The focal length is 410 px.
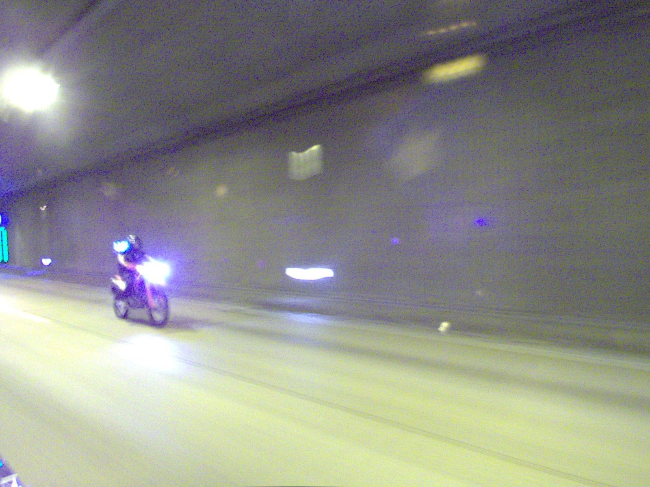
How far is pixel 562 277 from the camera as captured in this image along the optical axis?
710cm

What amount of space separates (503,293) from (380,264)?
2.56 meters

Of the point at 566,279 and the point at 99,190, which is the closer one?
the point at 566,279

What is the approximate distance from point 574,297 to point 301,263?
5.87 metres

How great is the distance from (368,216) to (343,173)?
3.98ft

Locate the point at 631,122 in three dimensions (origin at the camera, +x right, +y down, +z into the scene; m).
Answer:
(4.64, -1.79, 6.50)

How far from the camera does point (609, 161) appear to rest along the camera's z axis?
667 centimetres

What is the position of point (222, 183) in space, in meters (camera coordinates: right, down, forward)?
(-3.20, -1.82, 12.38)

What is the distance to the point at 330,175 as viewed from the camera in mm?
9823

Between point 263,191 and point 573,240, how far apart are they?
7.35m

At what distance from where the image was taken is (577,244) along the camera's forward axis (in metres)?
6.98

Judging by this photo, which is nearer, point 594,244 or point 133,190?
point 594,244

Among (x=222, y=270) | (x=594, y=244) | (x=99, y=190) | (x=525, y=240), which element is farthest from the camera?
(x=99, y=190)

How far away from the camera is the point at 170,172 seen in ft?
46.3

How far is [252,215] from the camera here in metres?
11.6

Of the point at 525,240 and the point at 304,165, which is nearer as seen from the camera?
the point at 525,240

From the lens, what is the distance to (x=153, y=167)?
1482cm

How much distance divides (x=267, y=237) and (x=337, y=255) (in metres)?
2.43

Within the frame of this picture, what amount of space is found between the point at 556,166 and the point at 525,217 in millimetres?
938

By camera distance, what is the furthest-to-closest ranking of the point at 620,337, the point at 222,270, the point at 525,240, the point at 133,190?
the point at 133,190 > the point at 222,270 > the point at 525,240 > the point at 620,337

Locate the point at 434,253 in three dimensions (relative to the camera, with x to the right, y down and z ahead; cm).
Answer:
(220, 21, 839)

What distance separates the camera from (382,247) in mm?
9115

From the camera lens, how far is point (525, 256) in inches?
292
